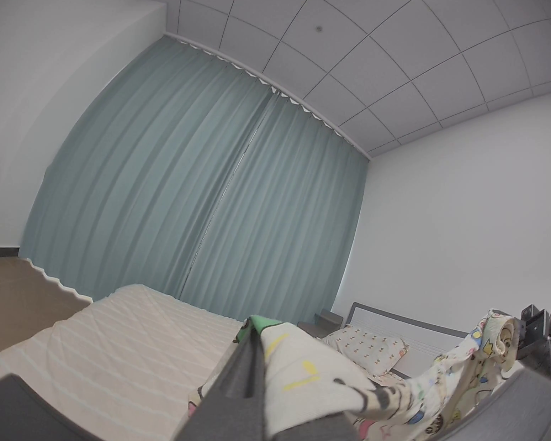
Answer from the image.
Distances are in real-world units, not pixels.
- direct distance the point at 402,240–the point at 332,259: 82 cm
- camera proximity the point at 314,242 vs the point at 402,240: the point at 402,240
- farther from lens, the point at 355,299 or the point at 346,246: the point at 346,246
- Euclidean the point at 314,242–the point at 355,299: 77 cm
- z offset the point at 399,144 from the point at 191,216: 64 cm
